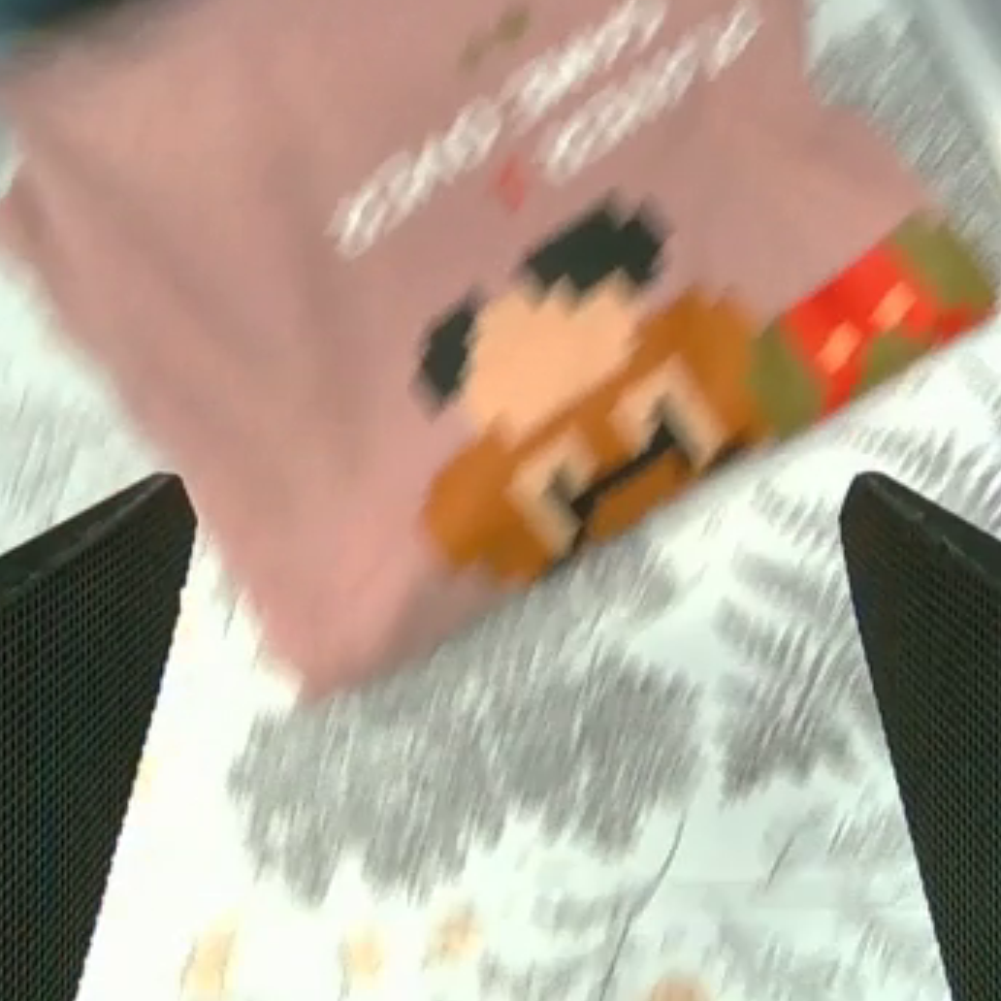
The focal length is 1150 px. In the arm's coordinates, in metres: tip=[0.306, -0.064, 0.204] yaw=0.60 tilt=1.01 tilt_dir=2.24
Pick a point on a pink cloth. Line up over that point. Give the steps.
Pink cloth: pixel (417, 208)
Spot straight below the gripper: (588, 499)
Offset right in the image: about -0.049 m
Offset up in the image: about 0.084 m
Image right, in the arm's axes = (cos(yaw), sin(yaw)) = (cos(0.60), sin(0.60)) = (0.825, 0.565)
Image up, in the arm's axes = (-sin(yaw), cos(yaw)) = (-0.565, 0.825)
Move = offset right * image right + offset up * image up = -0.049 * (0.825, 0.565) + 0.084 * (-0.565, 0.825) = (-0.088, 0.042) m
Goal = tip + move = (0.306, -0.064) + (-0.088, 0.042) = (0.218, -0.022) m
Length of the move = sqrt((-0.088)^2 + 0.042^2) = 0.098 m
Lined up before moving (within 0.02 m)? 0.098 >= 0.02, so no
